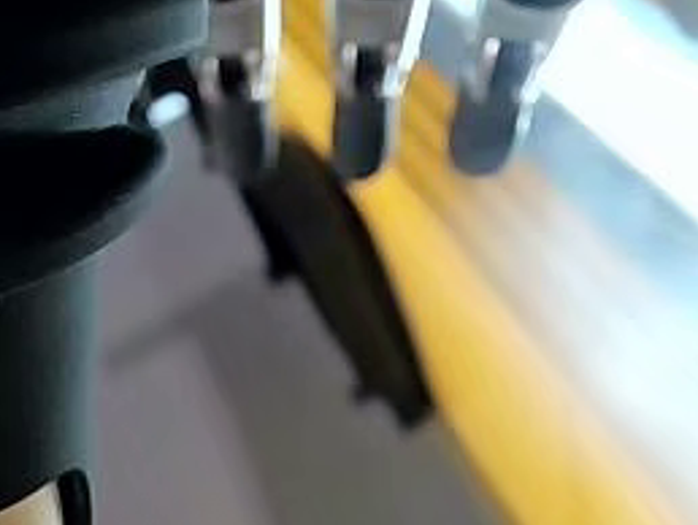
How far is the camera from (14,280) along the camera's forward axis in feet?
0.18

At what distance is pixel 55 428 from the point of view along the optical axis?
0.219 ft

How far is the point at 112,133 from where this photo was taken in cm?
6.2

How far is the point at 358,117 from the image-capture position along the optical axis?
7.21 inches

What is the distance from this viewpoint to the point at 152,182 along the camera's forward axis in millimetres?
64
